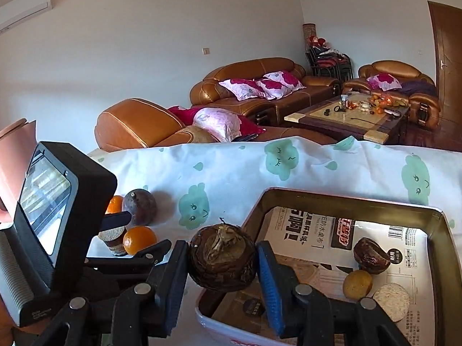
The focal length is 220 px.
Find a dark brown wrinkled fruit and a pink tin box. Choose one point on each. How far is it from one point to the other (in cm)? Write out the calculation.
Dark brown wrinkled fruit: pixel (223, 259), depth ≈ 10.3 cm
Pink tin box: pixel (254, 342), depth ≈ 11.1 cm
Offset across the image ≈ 6.2 cm
Depth offset = 11.1 − 10.3 = 0.8 cm
Distance = √(offset across the image² + depth offset²) = √(6.2² + 0.8²) = 6.3 cm
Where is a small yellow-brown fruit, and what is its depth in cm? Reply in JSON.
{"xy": [357, 283], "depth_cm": 13.9}
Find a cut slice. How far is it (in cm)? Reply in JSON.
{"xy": [392, 297], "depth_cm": 11.0}
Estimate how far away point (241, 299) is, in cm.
17.6
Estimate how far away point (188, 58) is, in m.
2.375
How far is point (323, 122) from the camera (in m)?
1.374
